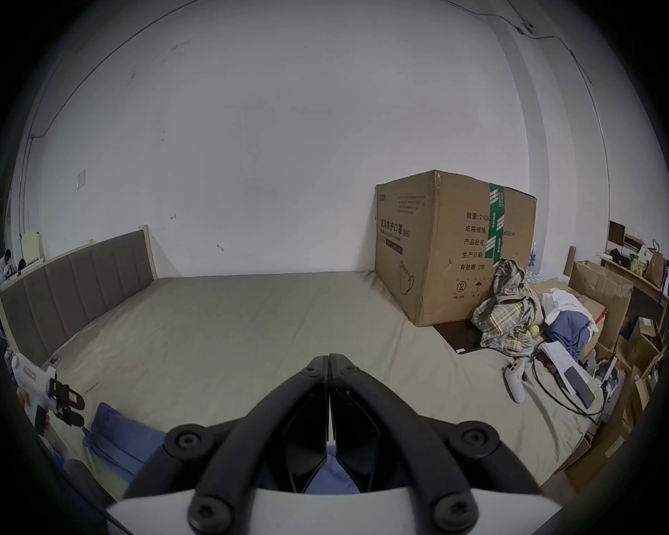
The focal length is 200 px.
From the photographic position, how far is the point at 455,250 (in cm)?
54.2

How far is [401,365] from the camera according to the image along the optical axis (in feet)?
1.490

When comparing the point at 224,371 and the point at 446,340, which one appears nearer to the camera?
the point at 224,371

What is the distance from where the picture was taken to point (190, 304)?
0.733 m

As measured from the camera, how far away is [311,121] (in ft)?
2.946

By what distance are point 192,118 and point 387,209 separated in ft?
4.205

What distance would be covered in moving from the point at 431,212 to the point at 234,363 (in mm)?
679

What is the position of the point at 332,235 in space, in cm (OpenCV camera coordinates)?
(-1.0, -17.6, 111.4)

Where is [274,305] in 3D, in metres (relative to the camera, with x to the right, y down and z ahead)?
(-0.237, 0.150, 0.761)

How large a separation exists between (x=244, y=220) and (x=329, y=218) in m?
0.480

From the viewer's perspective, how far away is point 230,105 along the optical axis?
811 millimetres

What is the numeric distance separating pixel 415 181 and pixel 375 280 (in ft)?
1.843

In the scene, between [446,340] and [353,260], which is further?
[353,260]

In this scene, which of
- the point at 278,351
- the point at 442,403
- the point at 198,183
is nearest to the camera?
the point at 442,403

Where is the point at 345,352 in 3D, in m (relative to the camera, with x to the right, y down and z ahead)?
(0.031, 0.228, 0.512)

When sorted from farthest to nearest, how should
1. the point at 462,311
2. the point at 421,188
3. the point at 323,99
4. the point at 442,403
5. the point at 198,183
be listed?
the point at 198,183 → the point at 323,99 → the point at 462,311 → the point at 421,188 → the point at 442,403

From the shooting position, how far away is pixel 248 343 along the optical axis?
0.531m

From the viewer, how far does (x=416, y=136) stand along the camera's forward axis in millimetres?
948

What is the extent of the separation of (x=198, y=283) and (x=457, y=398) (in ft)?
4.048

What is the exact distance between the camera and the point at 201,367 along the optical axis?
1.360 ft

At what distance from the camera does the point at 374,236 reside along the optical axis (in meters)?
1.132

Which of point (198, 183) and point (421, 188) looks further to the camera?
point (198, 183)

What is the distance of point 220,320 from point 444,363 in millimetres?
728
